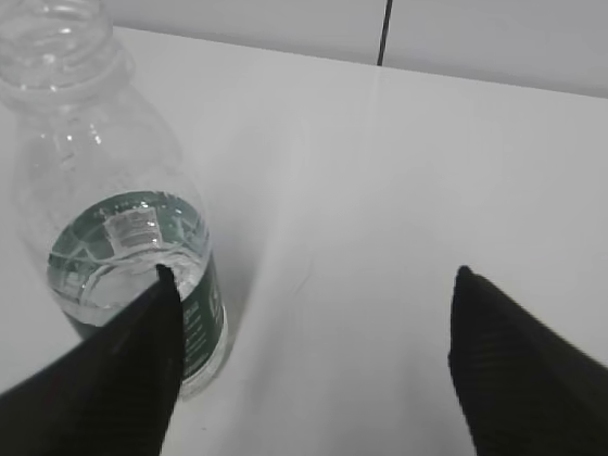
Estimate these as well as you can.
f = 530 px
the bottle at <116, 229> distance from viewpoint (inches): 7.3
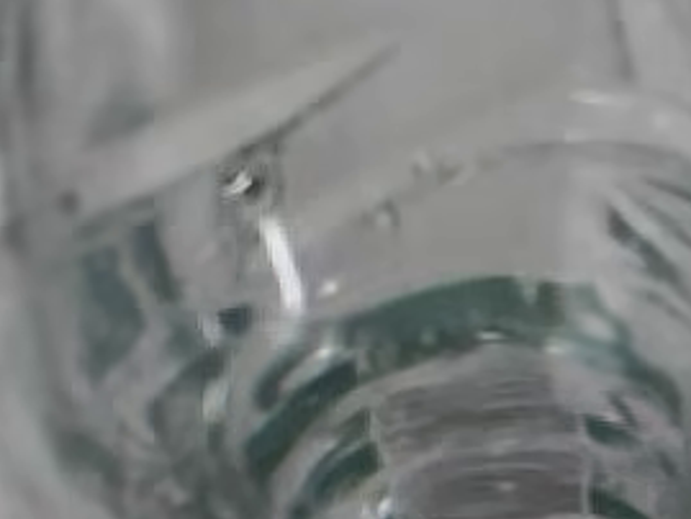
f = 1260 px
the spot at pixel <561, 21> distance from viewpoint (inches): 9.8
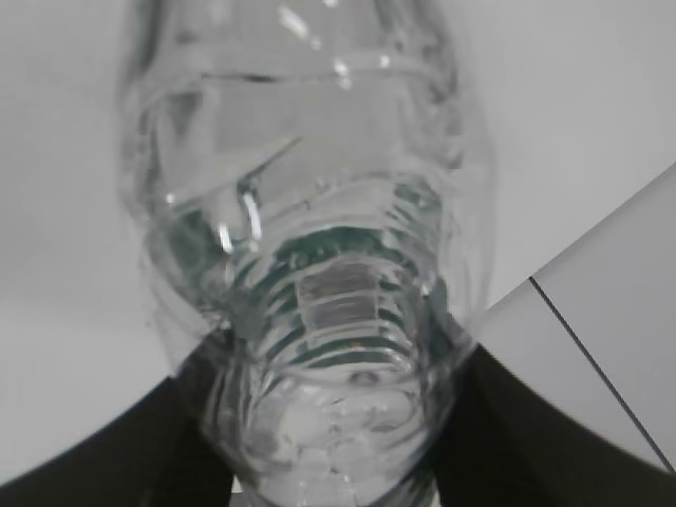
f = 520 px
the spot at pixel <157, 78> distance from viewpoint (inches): 9.0
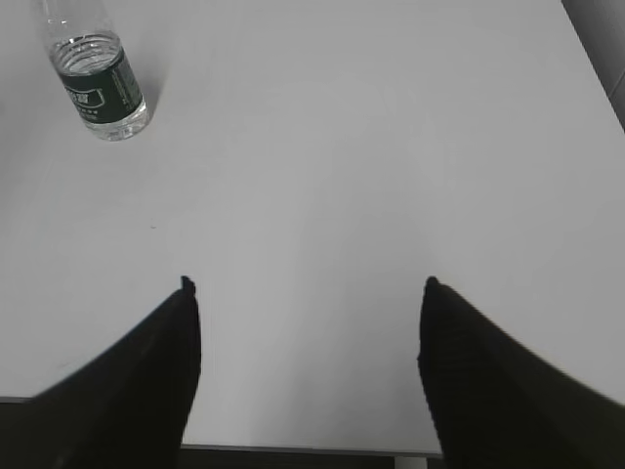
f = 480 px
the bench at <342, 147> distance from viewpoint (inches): 17.8
